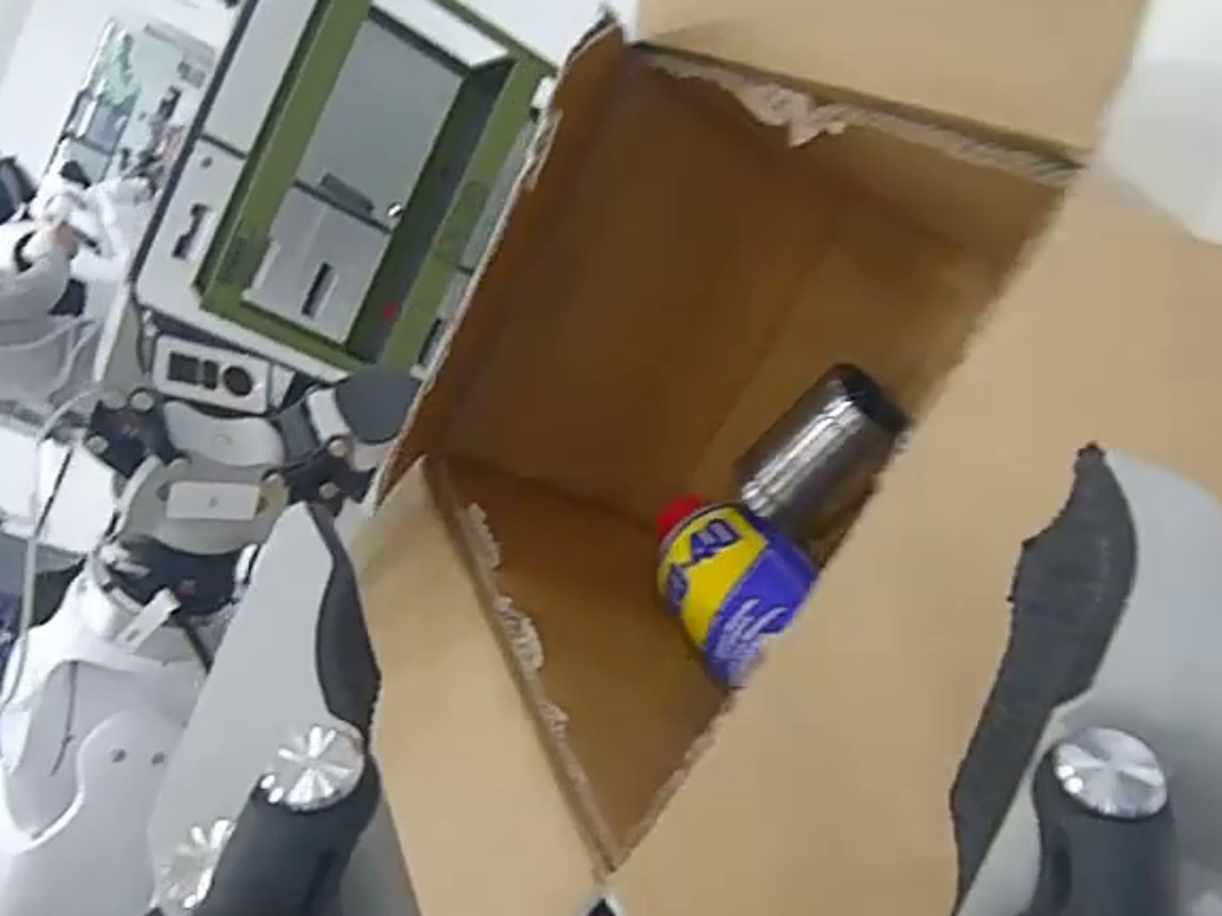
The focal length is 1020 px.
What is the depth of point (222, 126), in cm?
192.0
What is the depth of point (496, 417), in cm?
53.3
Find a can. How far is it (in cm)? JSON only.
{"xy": [734, 577], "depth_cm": 43.8}
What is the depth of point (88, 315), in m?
2.790
